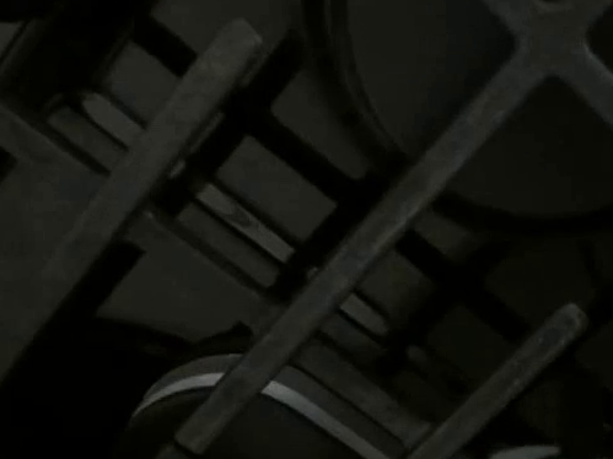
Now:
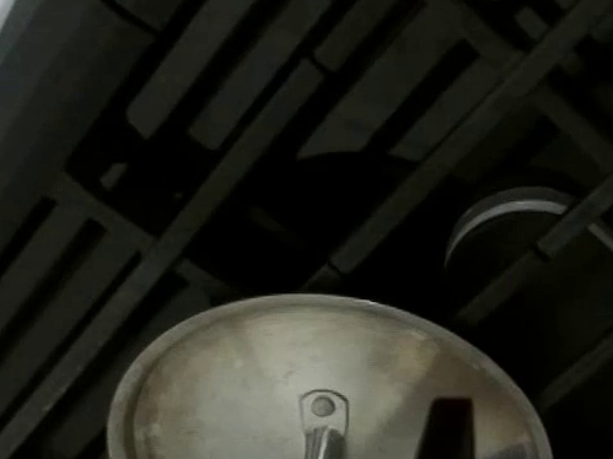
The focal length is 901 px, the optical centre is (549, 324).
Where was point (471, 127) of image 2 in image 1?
[49, 279]
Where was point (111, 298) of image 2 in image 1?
out of view
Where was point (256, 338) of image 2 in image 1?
out of view
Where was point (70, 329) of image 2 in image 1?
out of view
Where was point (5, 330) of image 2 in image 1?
out of view
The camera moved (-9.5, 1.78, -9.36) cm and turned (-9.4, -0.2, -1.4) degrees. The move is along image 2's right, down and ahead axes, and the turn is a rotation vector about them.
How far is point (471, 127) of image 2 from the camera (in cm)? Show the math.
Match in image 1: (49, 279)
Lens distortion: small
Without the rotation = (49, 279) rotated by (9.4, 0.2, 1.4) degrees = (45, 116)
Shift in x = 45 - 471 = -426 px
Pixels from centre = 45 - 549 = -504 px
Depth = (focal length · move right - pixels from centre · move ahead) / shift = (901 · (-9.5) - (-504) · (-9.36)) / (-426) = (-8559.5 - 4717.44) / (-426) = -13276.94 / (-426) = 31.2 cm
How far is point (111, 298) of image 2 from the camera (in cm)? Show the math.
Match in image 1: out of view, so can't triangulate
Depth ≈ 36.2 cm
